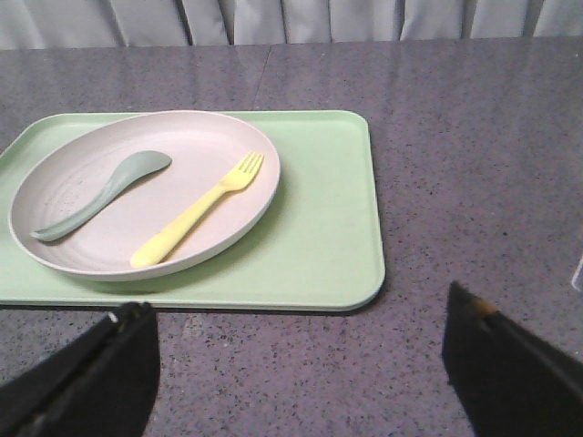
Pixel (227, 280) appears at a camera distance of 0.332 m.
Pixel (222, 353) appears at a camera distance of 0.290 m.
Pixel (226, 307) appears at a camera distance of 0.312 m.
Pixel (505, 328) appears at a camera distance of 0.092 m.
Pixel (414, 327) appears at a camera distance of 0.296 m.
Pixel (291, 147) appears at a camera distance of 0.460 m.
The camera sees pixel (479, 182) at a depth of 0.406 m.
